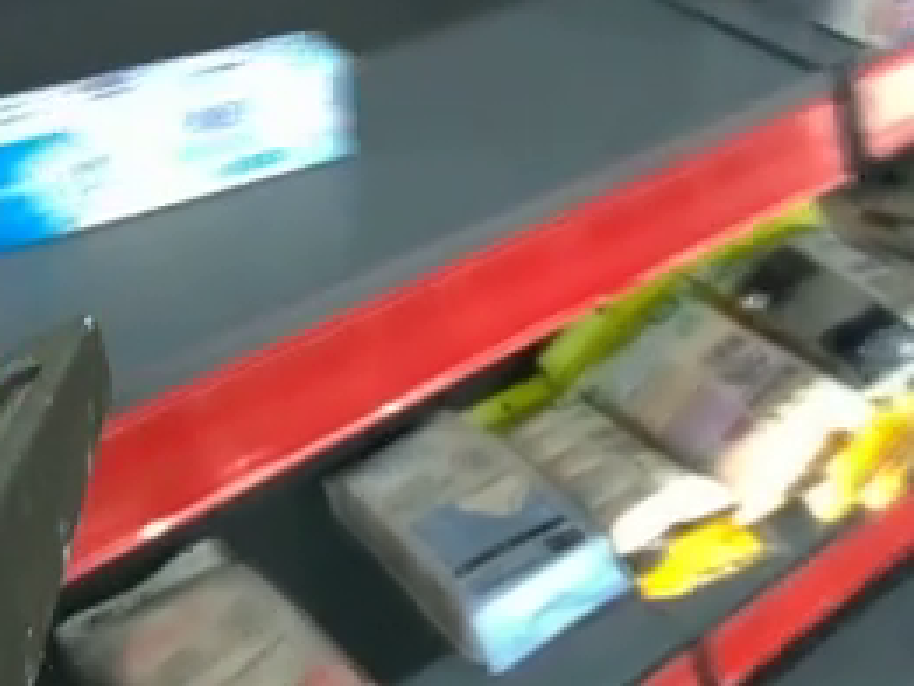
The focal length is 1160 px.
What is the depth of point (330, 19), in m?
0.56
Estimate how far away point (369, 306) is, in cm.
40.0
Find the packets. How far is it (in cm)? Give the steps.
Pixel: (509, 526)
Edges: (415, 594), (544, 476)
Size in the image = √((544 − 415)² + (594 − 476)²) = 175 px
Real size ≈ 13.0 cm
Distance from the camera = focal length × real size ÷ size in the image = 1160 × 13.0 ÷ 175 = 86.2 cm
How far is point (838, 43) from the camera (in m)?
0.53
